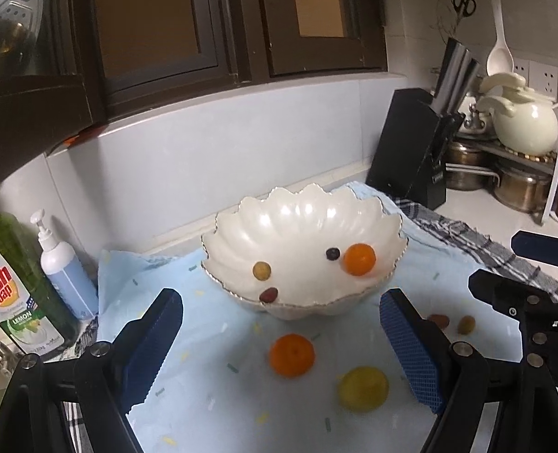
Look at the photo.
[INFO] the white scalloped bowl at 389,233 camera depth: 38.5 centimeters
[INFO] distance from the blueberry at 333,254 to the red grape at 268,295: 11.9 centimeters
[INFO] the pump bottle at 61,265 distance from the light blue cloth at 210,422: 27.8 centimeters
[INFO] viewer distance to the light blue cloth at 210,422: 22.7 centimeters
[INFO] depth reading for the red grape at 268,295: 35.4 centimeters
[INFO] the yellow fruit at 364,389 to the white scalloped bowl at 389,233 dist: 23.4 centimeters
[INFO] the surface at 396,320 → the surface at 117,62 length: 58.0 centimeters
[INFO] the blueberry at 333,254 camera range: 41.3 centimeters
